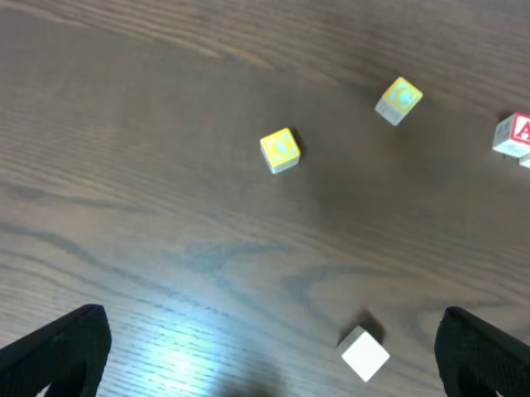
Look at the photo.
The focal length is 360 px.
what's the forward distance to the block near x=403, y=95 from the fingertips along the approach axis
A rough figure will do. approximately 11 in
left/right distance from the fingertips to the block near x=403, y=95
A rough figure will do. right 5 in
